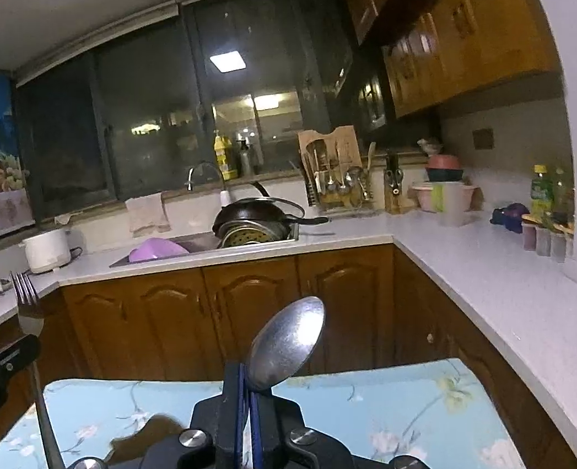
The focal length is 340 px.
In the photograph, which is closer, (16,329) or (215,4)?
(16,329)

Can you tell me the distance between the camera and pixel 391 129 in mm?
1767

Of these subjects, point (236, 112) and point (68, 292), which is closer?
point (68, 292)

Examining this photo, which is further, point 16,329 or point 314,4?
point 314,4

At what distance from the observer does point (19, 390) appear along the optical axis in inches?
34.38

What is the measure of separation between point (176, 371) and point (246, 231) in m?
0.68

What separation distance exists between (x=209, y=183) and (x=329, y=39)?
1078 millimetres

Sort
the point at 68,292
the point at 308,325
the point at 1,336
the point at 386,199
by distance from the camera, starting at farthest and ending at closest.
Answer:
1. the point at 386,199
2. the point at 68,292
3. the point at 1,336
4. the point at 308,325

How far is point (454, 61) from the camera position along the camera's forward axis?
36.08 inches

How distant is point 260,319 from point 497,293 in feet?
2.90

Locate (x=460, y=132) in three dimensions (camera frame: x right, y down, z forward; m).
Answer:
(0.883, -0.538, 1.520)

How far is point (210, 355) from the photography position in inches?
51.23

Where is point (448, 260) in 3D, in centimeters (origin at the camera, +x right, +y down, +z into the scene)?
(41.9, 5.6, 81.5)

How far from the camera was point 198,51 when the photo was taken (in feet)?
5.72

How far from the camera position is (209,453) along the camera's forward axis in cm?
6.8

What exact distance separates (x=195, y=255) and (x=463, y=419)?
108.1cm

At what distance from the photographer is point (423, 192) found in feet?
4.83

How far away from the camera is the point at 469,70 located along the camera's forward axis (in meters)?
0.84

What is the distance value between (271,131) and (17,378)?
168.8cm

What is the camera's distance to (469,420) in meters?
0.35

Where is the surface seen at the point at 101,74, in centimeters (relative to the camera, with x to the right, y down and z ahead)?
(-113.4, -107.9, 176.3)

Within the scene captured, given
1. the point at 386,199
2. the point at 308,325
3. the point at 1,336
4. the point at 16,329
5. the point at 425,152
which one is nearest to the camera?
the point at 308,325

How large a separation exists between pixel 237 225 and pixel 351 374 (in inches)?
34.98
